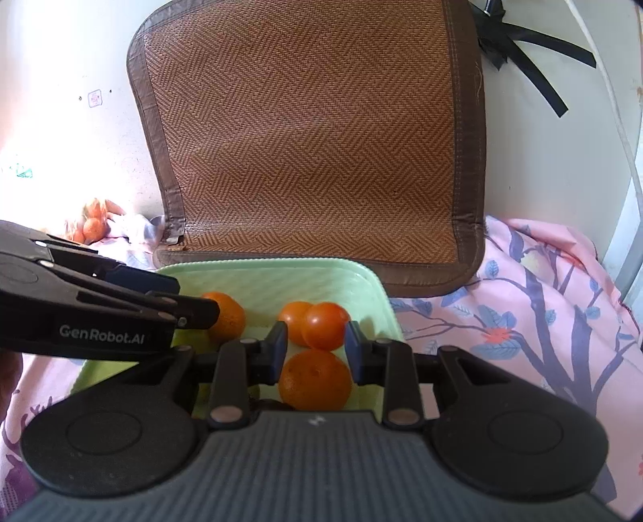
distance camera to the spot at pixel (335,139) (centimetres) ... 27
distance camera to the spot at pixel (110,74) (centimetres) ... 28
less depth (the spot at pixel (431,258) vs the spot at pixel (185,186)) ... spot at pixel (431,258)
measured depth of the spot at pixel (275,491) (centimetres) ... 4
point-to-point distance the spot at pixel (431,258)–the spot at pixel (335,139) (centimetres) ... 15
